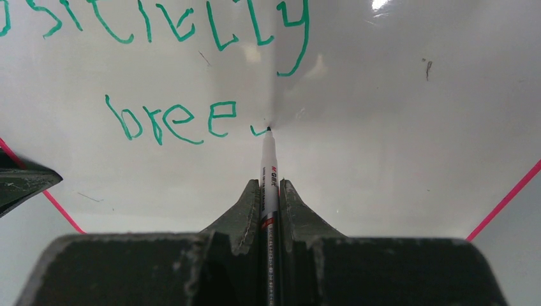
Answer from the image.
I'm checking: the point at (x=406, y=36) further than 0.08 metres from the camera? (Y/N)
Y

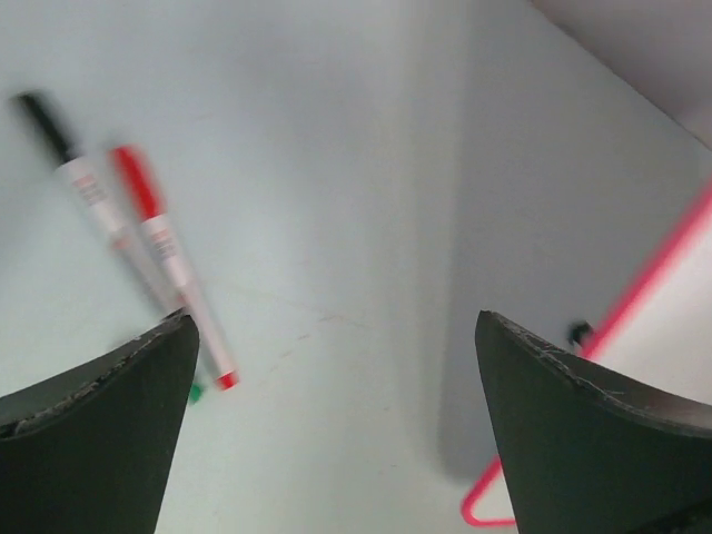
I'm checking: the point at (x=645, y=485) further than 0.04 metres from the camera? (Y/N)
Y

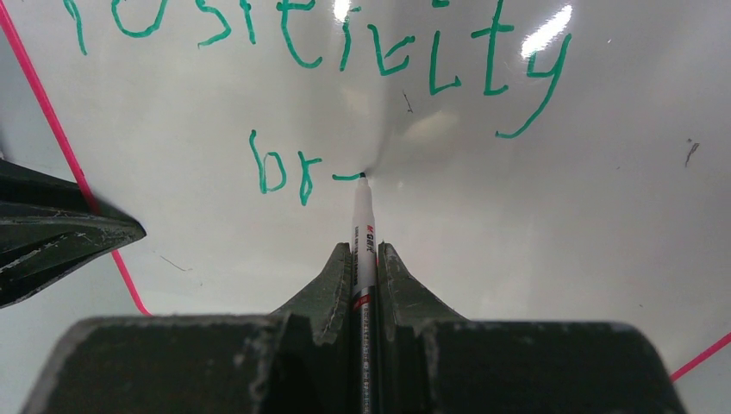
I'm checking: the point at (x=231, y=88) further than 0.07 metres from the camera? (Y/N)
Y

